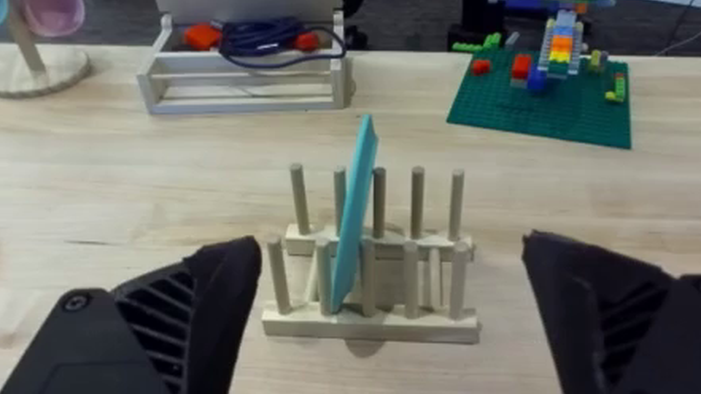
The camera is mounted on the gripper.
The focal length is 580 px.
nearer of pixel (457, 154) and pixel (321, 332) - pixel (321, 332)
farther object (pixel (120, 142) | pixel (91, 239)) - pixel (120, 142)
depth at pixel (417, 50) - 215.2 cm
